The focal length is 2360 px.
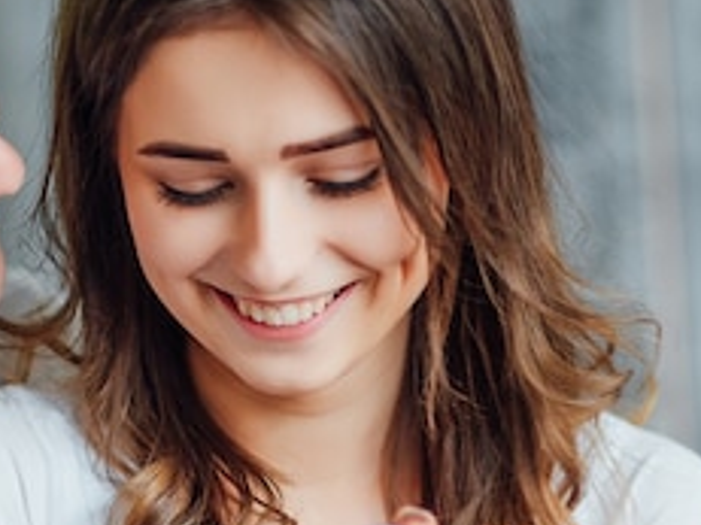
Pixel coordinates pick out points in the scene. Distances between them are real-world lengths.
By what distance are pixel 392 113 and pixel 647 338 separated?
1.54 meters

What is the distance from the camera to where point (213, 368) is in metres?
1.61

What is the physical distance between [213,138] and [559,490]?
1.27 ft

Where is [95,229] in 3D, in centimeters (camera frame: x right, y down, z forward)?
(-17, -2, 157)

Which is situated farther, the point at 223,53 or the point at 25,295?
the point at 25,295

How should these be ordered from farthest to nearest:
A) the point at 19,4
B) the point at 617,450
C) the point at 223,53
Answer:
the point at 19,4 > the point at 617,450 > the point at 223,53

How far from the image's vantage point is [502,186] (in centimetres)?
153

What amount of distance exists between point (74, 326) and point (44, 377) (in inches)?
3.2

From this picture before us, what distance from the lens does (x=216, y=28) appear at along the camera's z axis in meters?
1.41

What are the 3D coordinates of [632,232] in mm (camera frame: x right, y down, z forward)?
(351, -38, 2947)

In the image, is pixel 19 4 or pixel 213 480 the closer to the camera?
pixel 213 480

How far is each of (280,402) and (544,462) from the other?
0.18m

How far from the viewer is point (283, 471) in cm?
162

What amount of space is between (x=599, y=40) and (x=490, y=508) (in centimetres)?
142

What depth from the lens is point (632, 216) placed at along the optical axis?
2.95 meters

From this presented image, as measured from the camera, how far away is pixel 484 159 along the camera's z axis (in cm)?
150

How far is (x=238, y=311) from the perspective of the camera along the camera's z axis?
1.47 meters

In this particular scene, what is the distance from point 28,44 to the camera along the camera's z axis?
2991 millimetres

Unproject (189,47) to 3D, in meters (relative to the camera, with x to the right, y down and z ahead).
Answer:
(-0.10, -0.13, 1.42)

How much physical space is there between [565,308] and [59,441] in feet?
1.18

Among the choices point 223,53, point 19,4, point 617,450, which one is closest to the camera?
point 223,53

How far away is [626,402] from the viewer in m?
3.18
